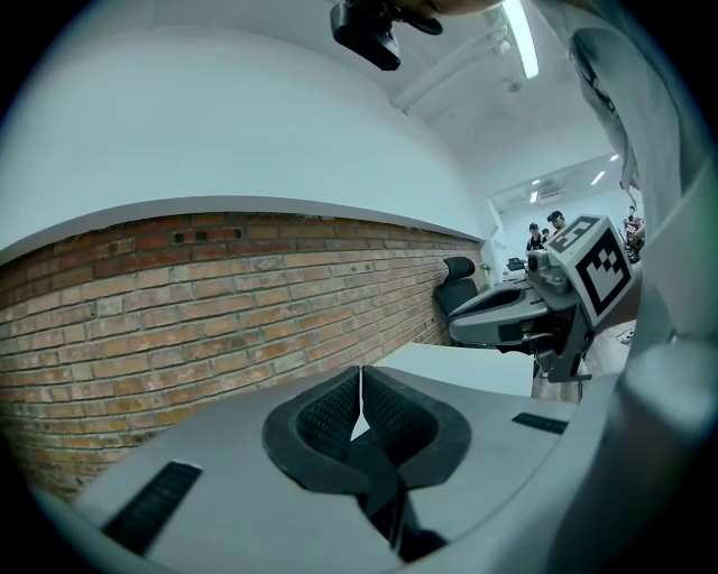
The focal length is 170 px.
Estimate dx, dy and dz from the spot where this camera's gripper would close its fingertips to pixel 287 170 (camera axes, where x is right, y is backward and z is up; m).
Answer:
(-0.234, -0.324, 0.403)

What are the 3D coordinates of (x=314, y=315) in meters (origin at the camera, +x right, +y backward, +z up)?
(-0.190, -0.661, -0.122)

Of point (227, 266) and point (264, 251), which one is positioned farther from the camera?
point (264, 251)

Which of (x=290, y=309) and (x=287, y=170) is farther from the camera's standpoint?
(x=290, y=309)

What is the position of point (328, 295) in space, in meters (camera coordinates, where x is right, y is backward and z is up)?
(-0.146, -0.723, -0.043)

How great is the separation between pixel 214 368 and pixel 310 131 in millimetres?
907

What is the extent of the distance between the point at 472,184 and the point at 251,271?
3263mm

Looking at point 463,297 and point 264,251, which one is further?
point 463,297

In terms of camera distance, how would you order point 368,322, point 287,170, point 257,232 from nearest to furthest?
point 287,170 → point 257,232 → point 368,322

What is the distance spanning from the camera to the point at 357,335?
0.766 metres

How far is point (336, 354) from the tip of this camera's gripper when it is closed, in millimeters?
624

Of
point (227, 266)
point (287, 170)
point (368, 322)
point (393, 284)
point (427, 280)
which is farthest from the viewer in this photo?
point (427, 280)

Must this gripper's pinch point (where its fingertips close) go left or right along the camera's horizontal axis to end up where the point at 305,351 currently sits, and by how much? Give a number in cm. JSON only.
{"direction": "left", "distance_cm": 22.1}

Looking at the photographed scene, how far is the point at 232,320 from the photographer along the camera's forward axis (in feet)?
1.537

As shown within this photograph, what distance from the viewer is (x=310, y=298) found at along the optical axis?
2.188 ft

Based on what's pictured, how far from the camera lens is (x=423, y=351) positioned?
2.593 ft

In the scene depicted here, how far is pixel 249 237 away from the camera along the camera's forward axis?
55.7 centimetres

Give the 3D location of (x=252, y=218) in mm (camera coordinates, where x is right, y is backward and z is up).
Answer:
(-425, -569, 264)

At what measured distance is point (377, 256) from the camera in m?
0.981

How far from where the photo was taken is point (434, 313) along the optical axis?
124.9 centimetres

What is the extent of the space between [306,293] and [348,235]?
393 mm

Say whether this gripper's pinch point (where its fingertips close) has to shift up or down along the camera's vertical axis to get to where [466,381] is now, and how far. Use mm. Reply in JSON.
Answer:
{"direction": "down", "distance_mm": 261}

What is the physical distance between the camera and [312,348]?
620mm

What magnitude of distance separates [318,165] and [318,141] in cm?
13.9

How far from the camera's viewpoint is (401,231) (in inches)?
47.55

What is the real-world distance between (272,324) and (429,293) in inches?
43.25

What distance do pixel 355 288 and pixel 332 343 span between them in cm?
28.6
